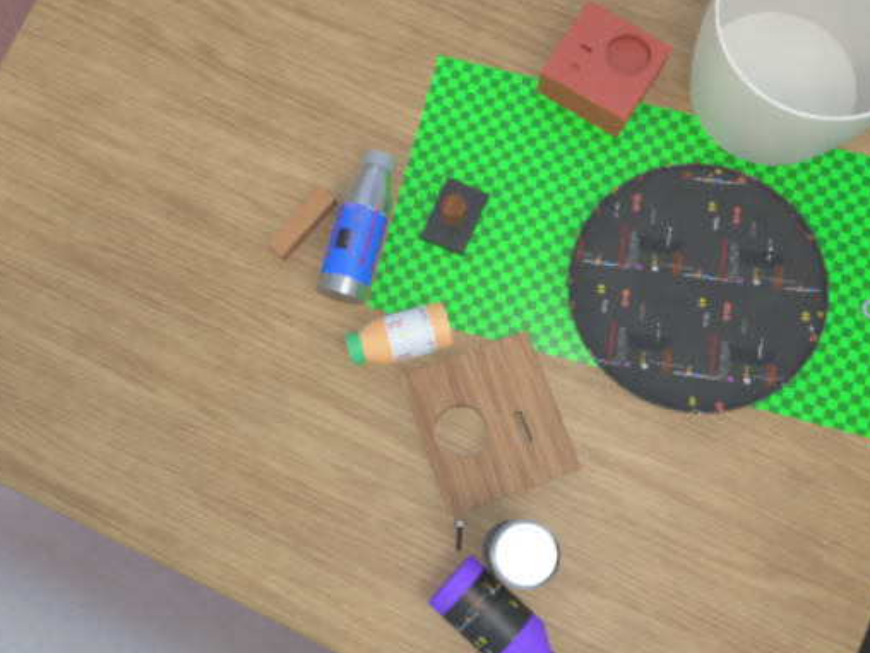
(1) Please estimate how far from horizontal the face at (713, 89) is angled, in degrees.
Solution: 85 degrees.
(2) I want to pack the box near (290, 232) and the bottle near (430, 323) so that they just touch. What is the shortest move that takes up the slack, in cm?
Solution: 9.7 centimeters.
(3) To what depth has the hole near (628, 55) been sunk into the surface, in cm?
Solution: 1.1 centimeters.
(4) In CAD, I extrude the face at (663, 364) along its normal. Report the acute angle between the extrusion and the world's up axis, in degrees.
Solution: 0 degrees.
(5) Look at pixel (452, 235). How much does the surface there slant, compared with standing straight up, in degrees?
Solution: 89 degrees.
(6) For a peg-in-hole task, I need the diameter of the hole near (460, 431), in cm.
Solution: 4.9 centimeters.
